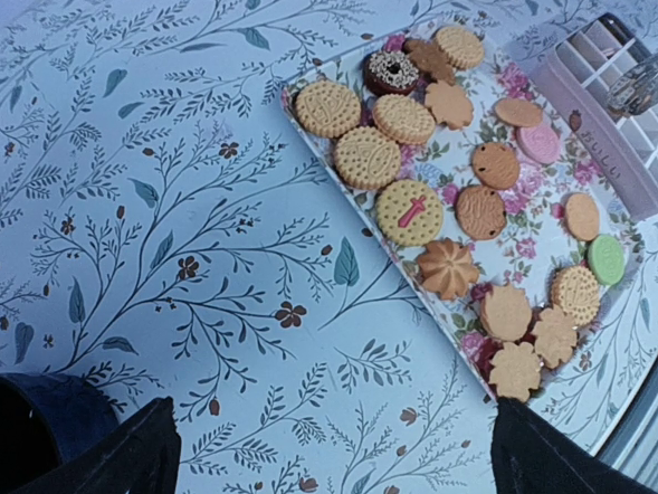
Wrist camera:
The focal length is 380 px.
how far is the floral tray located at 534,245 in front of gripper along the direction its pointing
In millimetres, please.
177 mm.
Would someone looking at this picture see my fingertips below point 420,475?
No.
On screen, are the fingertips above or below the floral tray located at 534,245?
The fingertips appear below the floral tray located at 534,245 in the picture.
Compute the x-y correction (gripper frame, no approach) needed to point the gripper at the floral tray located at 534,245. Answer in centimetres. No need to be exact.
It's 16 cm to the right and 4 cm down in the gripper's frame.
